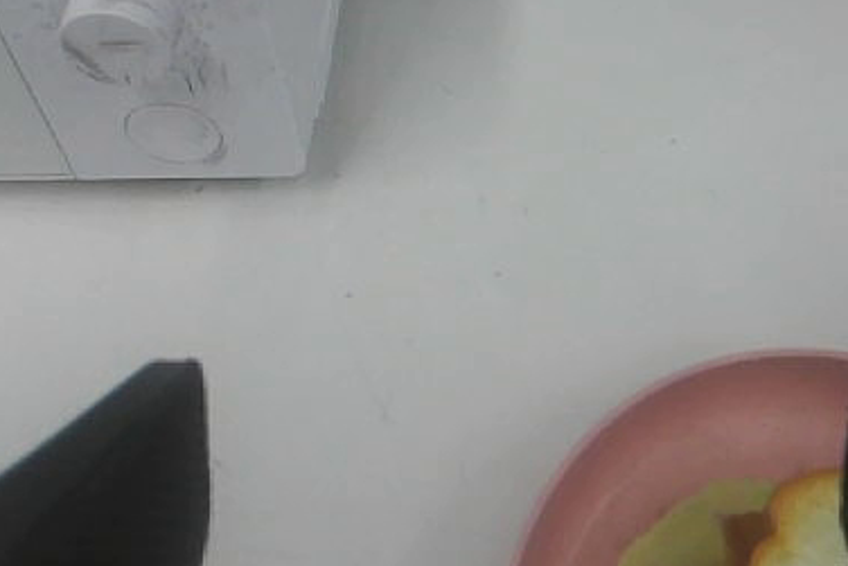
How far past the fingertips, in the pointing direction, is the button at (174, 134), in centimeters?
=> 30.9 centimeters
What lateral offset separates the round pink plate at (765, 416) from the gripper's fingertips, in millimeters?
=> right 87 millimeters
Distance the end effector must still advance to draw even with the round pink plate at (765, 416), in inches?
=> 8.9 inches
